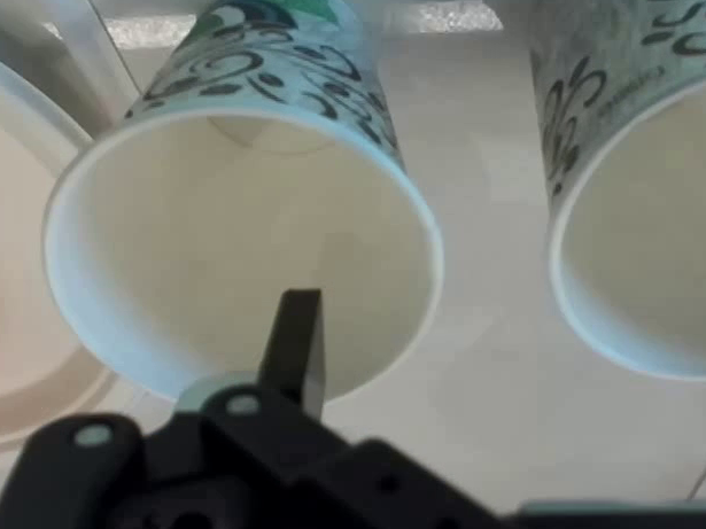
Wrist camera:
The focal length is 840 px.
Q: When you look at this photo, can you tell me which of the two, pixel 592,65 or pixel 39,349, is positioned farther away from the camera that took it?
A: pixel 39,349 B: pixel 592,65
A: A: pixel 39,349
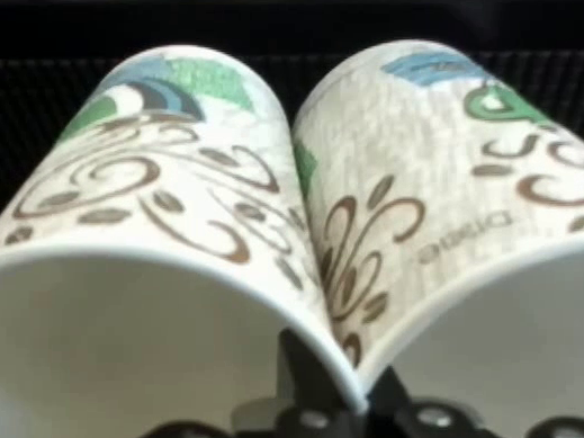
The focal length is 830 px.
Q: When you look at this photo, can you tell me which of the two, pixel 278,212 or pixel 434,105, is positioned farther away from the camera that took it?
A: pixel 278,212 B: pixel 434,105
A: B: pixel 434,105
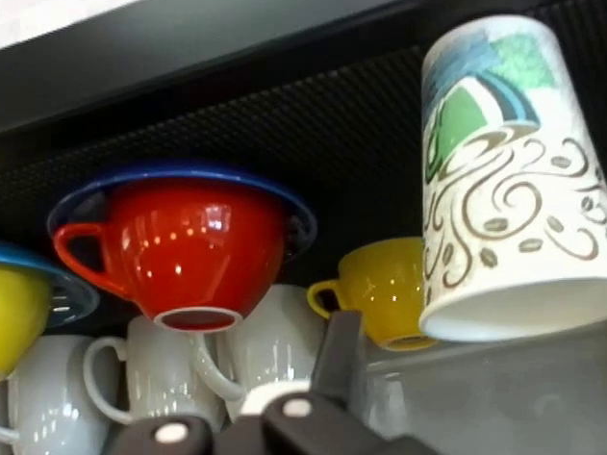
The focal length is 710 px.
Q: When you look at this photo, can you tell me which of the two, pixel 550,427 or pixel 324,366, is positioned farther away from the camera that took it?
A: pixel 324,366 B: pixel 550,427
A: B: pixel 550,427
